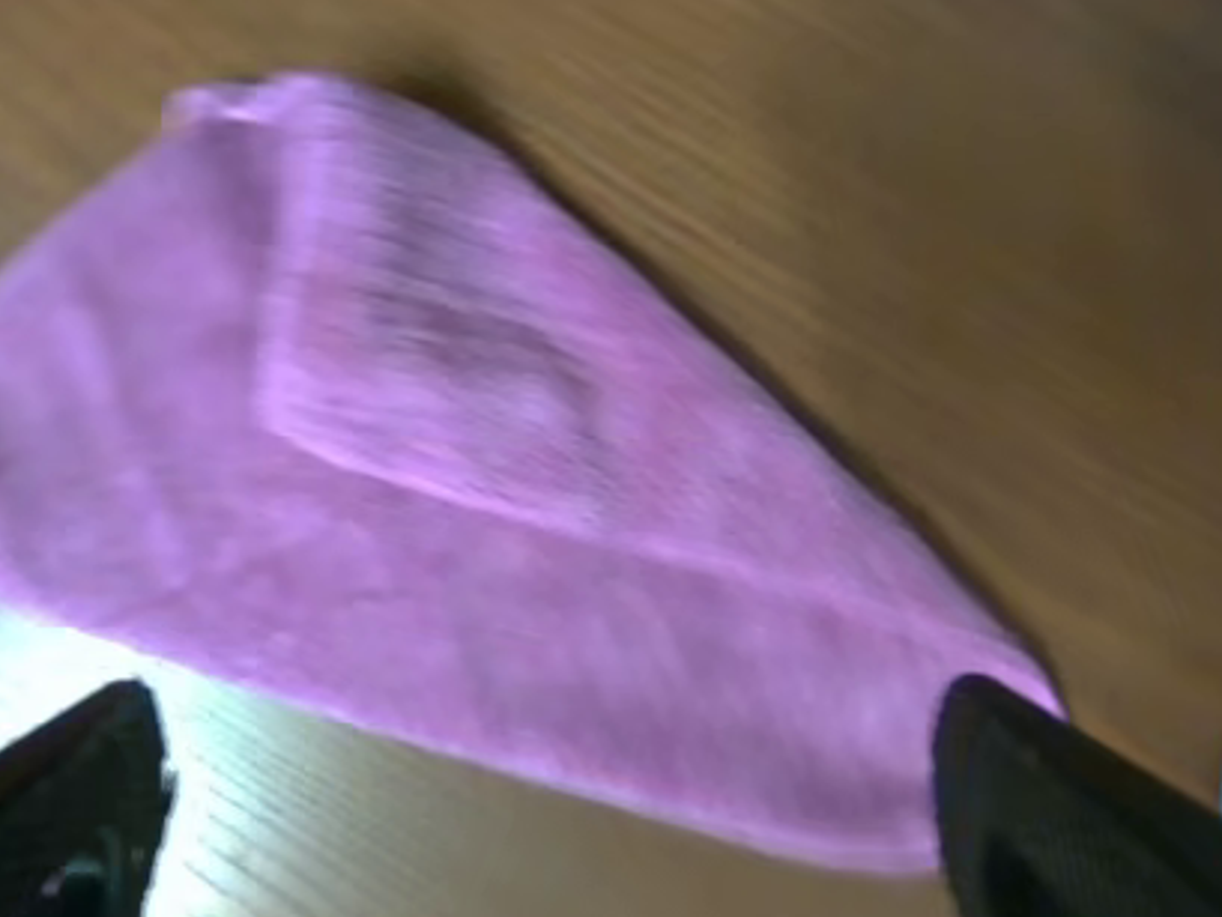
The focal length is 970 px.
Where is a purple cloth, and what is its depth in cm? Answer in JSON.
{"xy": [315, 431], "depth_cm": 29.4}
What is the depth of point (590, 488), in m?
0.293
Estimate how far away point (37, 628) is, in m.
0.295
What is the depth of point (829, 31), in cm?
30.1
